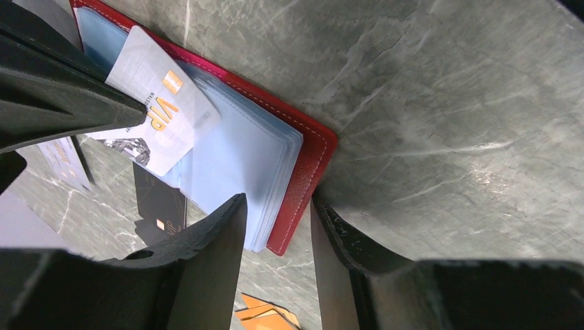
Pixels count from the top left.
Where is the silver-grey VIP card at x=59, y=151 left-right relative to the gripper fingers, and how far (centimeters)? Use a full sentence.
To be in line with the silver-grey VIP card at x=59, y=151, the fingertips should slide 22.6 cm to the left.
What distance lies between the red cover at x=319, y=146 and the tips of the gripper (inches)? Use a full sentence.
The red cover at x=319, y=146 is located 1.5 in from the end effector's fingertips.
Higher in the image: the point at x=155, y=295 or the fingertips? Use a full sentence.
In the image, the fingertips appear higher than the point at x=155, y=295.
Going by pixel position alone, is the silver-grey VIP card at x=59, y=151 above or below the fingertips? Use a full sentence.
The silver-grey VIP card at x=59, y=151 appears above the fingertips in the photo.
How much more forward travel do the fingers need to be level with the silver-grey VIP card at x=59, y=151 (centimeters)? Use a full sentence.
The forward offset of the silver-grey VIP card at x=59, y=151 from the gripper's fingertips along the gripper's pointing direction is 11.4 cm.
